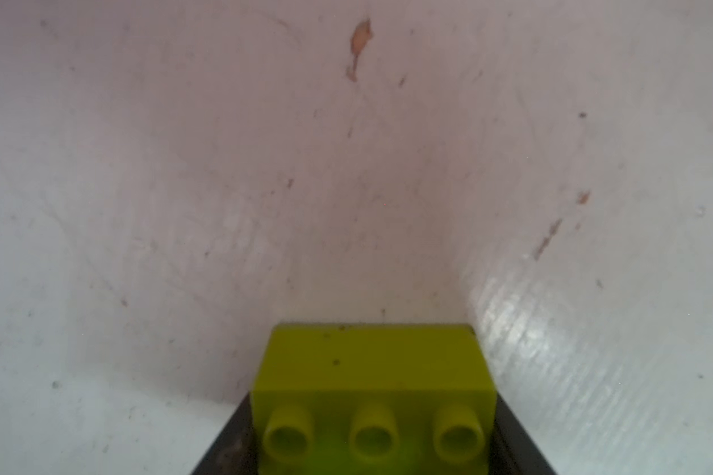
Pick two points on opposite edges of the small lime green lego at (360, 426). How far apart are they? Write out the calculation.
Physical size ~ 4.6 cm
Edges: (254, 426), (492, 426)
Size in pixels = 492 - 254 = 238 px
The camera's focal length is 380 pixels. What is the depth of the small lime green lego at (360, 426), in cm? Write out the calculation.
Depth = focal length * physical size / size in pixels = 380 * 4.6 / 238 = 7.3 cm
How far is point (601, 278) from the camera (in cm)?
8.7
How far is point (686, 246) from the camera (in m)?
0.08
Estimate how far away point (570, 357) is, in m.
0.09
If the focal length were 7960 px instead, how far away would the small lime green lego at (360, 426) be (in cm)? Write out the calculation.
Depth = focal length * physical size / size in pixels = 7960 * 4.6 / 238 = 153.8 cm
